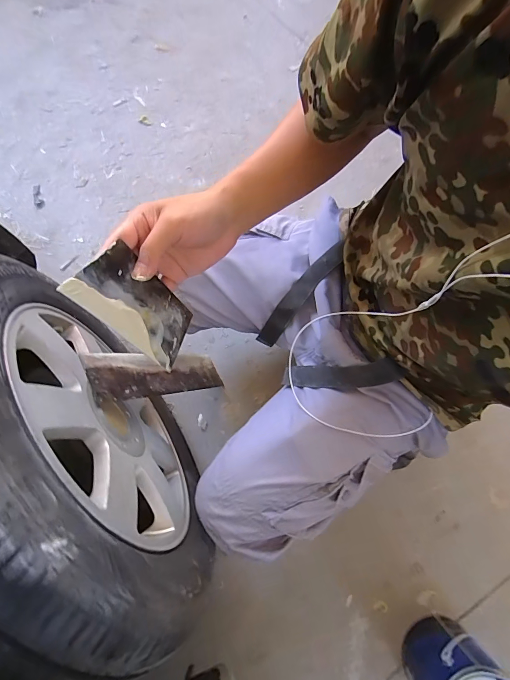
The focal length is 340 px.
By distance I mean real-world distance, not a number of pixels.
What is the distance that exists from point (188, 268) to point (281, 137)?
17.6cm

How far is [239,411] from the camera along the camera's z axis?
2.681ft

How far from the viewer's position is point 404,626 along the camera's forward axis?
67.5cm

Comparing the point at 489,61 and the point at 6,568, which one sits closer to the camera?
the point at 489,61

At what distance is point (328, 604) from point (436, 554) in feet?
0.829

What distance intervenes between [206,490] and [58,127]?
1093 millimetres

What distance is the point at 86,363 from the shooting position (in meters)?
0.528

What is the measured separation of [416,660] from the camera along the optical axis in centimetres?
61.8

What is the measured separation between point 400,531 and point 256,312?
587mm

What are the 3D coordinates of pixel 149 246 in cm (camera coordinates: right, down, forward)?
(-9.5, -8.4, 30.5)

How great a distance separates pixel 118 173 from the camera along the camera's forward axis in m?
0.973

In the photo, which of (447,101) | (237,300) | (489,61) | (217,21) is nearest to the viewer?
(489,61)

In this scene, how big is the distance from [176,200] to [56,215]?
81.3 centimetres

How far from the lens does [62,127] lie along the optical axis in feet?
3.262

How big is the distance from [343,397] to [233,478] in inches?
8.28

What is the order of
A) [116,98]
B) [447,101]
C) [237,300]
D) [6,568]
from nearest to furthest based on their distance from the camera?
[447,101] → [6,568] → [237,300] → [116,98]

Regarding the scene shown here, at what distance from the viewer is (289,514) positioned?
485 mm

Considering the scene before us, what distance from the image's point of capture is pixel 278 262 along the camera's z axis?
1.755 ft

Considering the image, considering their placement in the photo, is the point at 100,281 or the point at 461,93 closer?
the point at 461,93

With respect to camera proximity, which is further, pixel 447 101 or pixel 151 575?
pixel 151 575

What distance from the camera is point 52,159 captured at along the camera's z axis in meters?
0.979

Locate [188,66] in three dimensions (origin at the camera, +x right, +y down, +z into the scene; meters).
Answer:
(-0.208, -0.856, 1.064)

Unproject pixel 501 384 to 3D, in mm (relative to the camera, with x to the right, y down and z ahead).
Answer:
(209, 37, 288)
